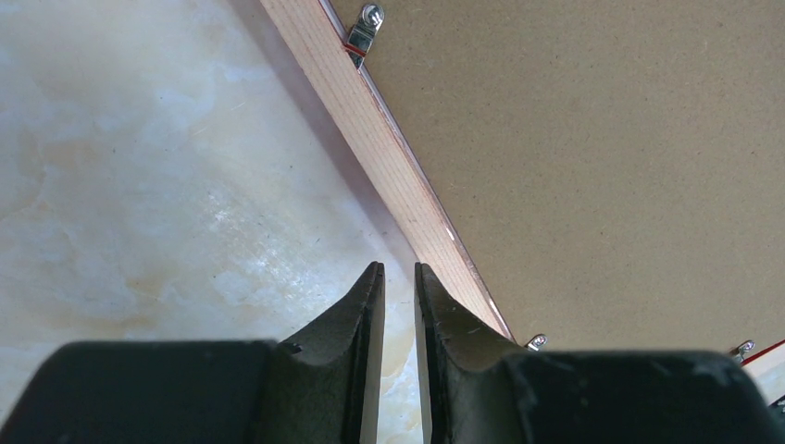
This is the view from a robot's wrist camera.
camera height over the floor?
155mm

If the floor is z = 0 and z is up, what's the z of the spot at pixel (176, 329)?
0mm

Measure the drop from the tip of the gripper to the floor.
25mm

